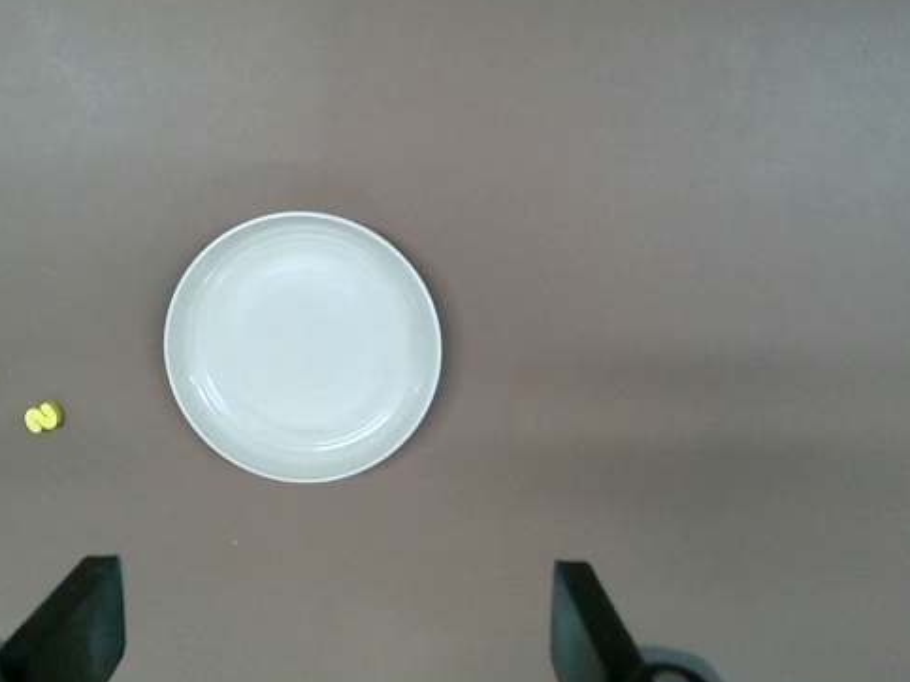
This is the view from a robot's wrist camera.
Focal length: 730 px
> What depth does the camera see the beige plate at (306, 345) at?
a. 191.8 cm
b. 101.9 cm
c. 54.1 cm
c.
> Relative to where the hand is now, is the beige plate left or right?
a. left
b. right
a.
